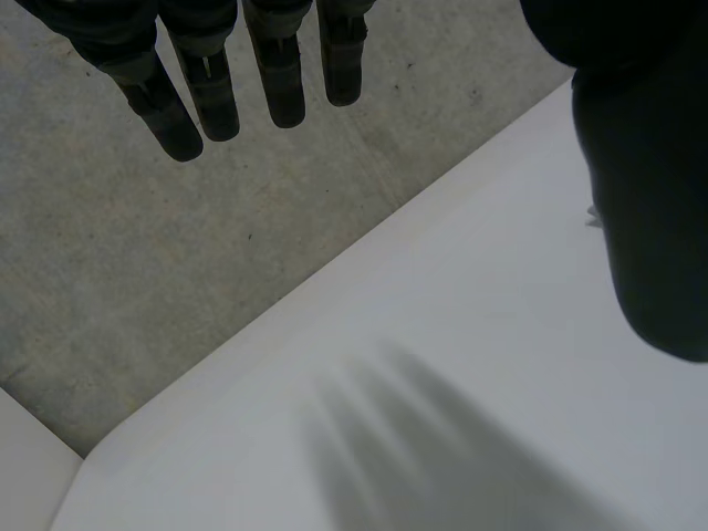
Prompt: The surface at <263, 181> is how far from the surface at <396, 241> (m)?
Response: about 0.208 m

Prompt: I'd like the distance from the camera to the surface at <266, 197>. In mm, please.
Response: about 617 mm

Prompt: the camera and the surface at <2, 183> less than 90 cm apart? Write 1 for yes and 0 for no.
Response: 1

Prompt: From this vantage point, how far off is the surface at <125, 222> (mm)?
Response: about 565 mm

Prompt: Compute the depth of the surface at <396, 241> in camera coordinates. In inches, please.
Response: about 22.2 in

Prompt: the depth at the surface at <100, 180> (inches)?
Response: about 21.5 in

